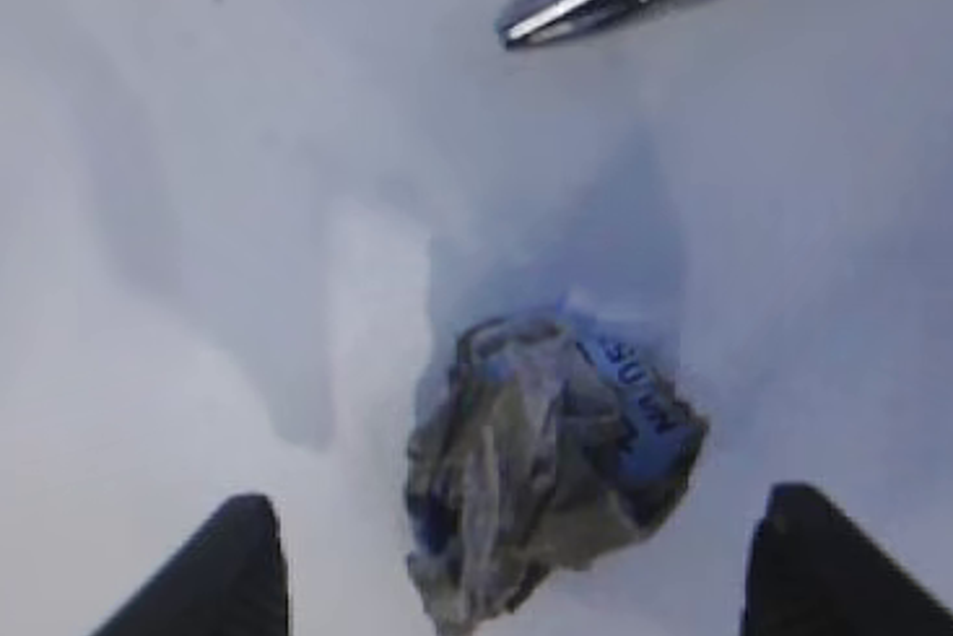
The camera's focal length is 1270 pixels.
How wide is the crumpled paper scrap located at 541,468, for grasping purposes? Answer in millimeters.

~30 millimeters.

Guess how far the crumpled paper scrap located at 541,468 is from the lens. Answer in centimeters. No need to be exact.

~13 centimeters.

